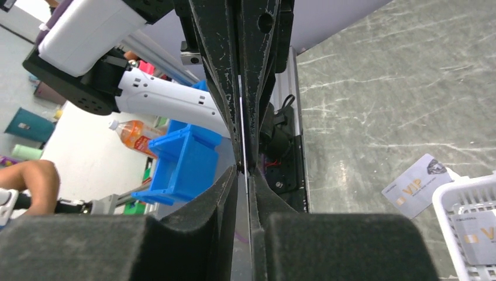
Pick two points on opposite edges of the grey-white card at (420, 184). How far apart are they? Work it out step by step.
Real span ≈ 8.4 cm
Edge pixels: (396, 206), (443, 165)
Span in the image = sqrt((443 - 396)^2 + (206 - 165)^2) = 62 px
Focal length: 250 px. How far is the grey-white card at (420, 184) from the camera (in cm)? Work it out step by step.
Distance from the camera = focal length * real span / span in the image = 250 * 8.4 / 62 = 33.9 cm
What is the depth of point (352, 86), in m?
0.499
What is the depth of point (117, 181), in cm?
238.8
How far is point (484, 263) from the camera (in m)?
0.276
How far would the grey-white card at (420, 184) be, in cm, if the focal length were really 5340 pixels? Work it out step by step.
Distance from the camera = focal length * real span / span in the image = 5340 * 8.4 / 62 = 723.5 cm
